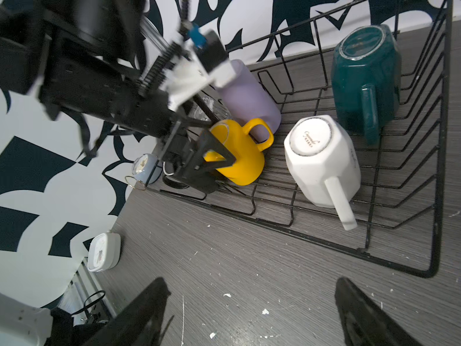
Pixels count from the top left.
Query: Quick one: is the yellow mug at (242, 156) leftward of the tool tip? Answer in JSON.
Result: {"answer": true}
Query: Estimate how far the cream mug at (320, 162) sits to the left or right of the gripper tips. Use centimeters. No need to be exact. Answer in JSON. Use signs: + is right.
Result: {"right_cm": 7}
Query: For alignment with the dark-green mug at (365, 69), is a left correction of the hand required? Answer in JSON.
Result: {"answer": false}
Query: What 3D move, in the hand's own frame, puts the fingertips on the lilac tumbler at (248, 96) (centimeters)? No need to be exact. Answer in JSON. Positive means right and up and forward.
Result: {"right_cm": 0, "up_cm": 5, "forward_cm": 28}
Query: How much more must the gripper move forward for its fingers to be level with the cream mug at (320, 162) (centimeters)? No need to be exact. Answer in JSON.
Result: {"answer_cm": 12}
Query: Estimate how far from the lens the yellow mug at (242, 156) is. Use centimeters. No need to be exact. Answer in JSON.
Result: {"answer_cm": 32}
